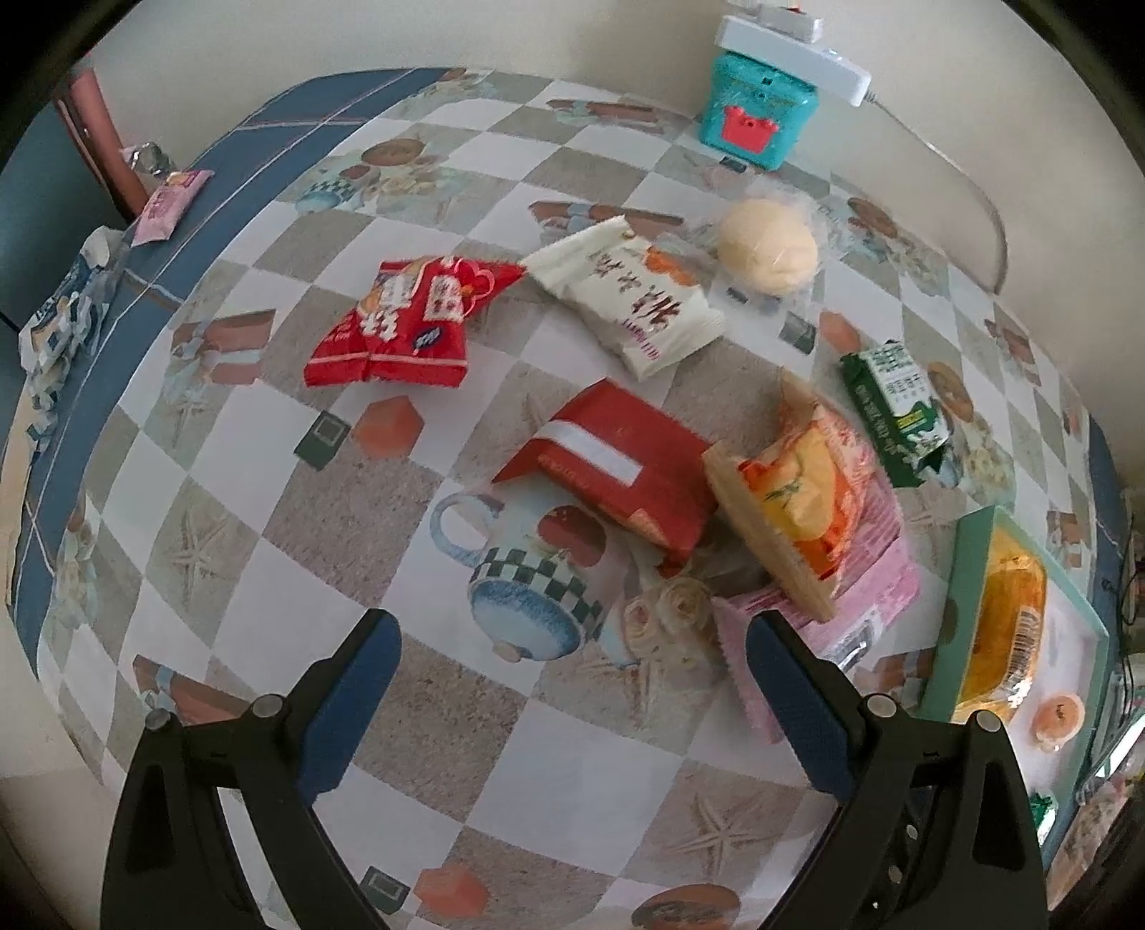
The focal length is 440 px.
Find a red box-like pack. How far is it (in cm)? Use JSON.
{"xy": [616, 466], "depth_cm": 14.9}
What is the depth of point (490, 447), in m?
0.18
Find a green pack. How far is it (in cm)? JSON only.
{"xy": [895, 408], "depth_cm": 16.9}
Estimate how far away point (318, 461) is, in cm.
16.8
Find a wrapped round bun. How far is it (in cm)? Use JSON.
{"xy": [766, 247], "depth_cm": 17.9}
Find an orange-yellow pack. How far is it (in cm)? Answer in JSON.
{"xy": [795, 501], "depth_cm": 12.1}
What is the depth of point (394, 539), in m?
0.16
